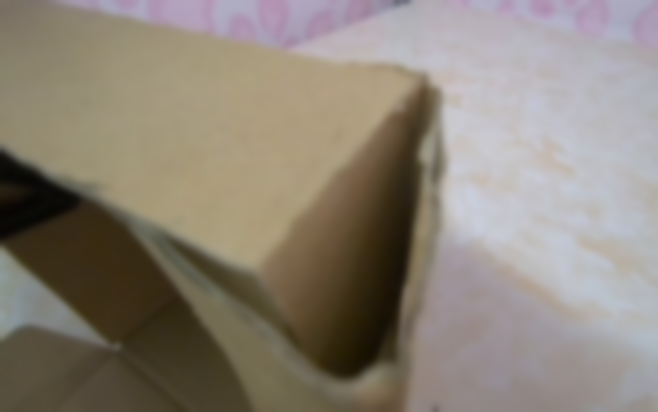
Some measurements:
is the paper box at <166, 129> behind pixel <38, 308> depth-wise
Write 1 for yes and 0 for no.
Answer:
0
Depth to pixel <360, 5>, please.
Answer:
67.8 centimetres.
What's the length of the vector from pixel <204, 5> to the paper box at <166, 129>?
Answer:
Straight line: 55.8 centimetres.
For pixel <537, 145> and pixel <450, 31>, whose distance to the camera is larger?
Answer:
Pixel <450, 31> is the more distant one.
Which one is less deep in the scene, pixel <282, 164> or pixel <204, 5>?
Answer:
Should be pixel <282, 164>.
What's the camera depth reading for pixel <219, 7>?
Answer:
Pixel <219, 7> sits about 56.0 centimetres away.
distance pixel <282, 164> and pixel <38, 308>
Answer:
Just about 27.8 centimetres.
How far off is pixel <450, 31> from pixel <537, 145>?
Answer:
They're about 26.8 centimetres apart.
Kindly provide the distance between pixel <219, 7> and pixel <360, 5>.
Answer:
Straight line: 25.3 centimetres.
